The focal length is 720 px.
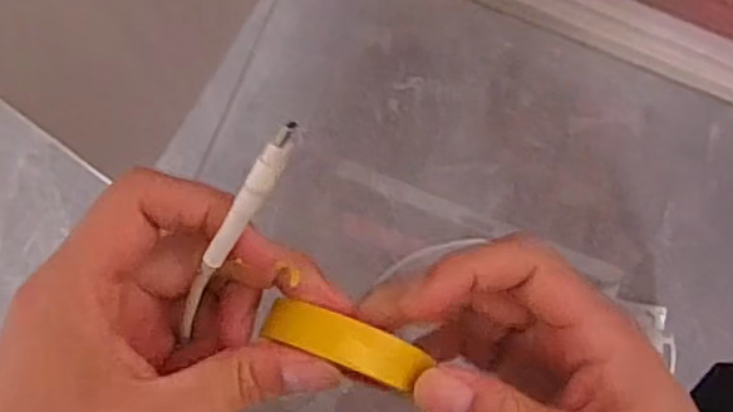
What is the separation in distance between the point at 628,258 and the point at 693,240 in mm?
68

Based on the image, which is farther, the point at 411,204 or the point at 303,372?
the point at 411,204

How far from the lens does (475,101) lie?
2.349ft

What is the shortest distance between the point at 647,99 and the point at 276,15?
381 millimetres

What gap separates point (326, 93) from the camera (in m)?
0.717

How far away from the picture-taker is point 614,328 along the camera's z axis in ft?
0.813

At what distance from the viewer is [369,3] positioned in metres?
0.734

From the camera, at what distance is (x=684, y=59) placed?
0.703 metres

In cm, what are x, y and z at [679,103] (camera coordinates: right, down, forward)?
(32.2, -10.4, 71.7)

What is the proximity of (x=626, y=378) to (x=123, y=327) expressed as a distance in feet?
0.565

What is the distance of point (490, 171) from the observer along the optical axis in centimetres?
69.9

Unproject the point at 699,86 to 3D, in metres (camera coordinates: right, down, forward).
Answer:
(0.341, -0.121, 0.712)

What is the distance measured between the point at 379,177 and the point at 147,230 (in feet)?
1.559

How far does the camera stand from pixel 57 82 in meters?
0.429

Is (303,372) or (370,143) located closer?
(303,372)

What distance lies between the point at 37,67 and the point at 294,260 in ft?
0.759

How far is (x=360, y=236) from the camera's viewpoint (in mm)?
690

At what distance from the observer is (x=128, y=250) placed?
0.759ft

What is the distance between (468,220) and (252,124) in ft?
0.746

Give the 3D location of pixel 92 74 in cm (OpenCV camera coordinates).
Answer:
(-16.4, -7.8, 45.6)

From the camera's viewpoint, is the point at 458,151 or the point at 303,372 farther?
the point at 458,151
